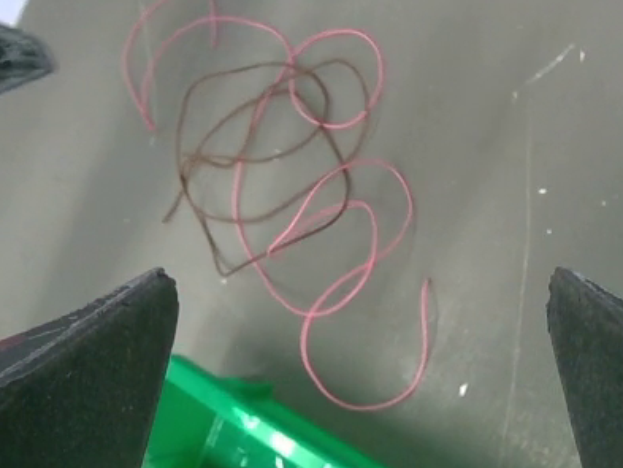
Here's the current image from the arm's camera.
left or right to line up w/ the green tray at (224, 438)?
left
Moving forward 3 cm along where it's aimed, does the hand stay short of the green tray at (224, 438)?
yes
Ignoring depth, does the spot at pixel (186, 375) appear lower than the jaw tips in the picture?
yes
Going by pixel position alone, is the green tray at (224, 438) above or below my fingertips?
below
